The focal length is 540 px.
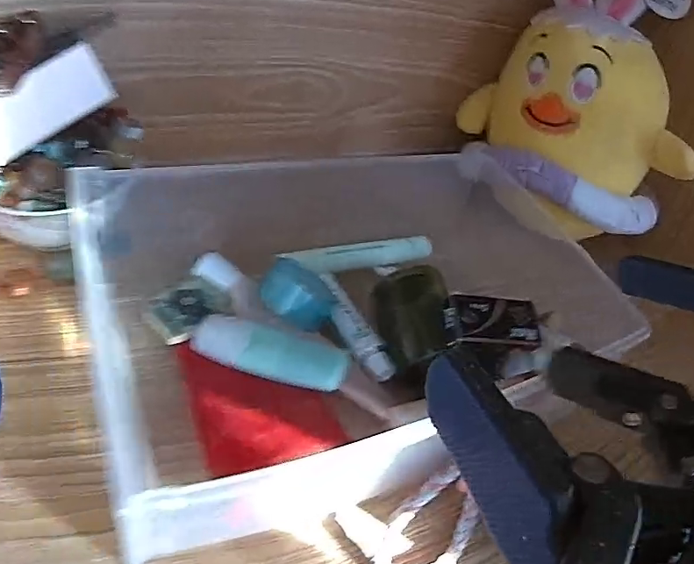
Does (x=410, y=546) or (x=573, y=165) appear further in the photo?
(x=573, y=165)

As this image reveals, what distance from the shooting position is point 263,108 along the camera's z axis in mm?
369

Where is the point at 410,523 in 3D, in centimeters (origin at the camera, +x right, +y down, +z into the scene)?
(3.4, 11.0, 22.9)

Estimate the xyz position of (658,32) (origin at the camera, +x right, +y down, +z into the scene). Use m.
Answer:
(0.285, -0.193, 0.375)

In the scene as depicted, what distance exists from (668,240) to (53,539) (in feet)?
1.599

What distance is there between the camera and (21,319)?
24.1cm

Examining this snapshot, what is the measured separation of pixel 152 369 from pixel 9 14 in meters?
0.220

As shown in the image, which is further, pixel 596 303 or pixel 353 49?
pixel 353 49

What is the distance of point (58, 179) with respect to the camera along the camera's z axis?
9.30 inches

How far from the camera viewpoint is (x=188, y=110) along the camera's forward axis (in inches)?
13.44

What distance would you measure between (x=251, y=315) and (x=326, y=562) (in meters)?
0.125

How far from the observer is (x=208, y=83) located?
1.099ft

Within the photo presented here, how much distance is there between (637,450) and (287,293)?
0.789 feet

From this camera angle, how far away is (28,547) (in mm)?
168

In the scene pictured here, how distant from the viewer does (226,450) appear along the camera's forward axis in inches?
7.77

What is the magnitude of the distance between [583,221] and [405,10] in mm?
201

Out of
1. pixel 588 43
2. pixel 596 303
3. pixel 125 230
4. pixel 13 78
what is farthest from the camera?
pixel 588 43

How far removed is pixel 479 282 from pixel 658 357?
16.1 centimetres

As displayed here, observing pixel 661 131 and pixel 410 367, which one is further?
pixel 661 131

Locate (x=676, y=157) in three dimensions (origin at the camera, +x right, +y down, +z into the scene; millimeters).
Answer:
(246, -76, 332)

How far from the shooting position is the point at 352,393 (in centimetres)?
24.4

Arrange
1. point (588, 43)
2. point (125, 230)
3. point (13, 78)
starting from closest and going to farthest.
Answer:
point (13, 78), point (125, 230), point (588, 43)

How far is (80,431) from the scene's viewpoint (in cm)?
21.3
